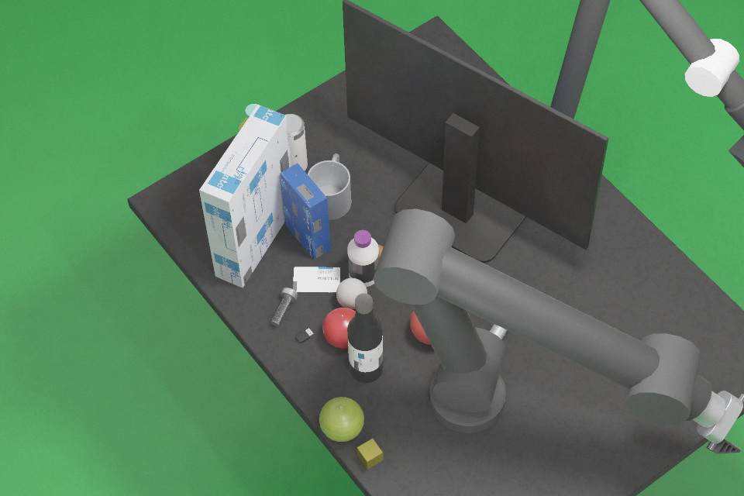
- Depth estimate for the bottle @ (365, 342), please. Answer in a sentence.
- From the viewpoint of this photo, the bottle @ (365, 342) is 8.6 ft away.
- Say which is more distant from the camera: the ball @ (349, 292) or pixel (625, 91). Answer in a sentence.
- Ranking the ball @ (349, 292) and pixel (625, 91) by depth, the farther comes out as pixel (625, 91).
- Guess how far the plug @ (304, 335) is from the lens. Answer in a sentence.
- Looking through the camera, the plug @ (304, 335) is about 9.1 ft away.
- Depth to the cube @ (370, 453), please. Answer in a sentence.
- The cube @ (370, 453) is at a depth of 8.6 ft.
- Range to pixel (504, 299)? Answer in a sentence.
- The range from the camera to pixel (504, 299) is 7.8 ft.
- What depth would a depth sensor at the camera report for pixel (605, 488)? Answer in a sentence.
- Measured from the camera, pixel (605, 488) is 8.6 ft away.
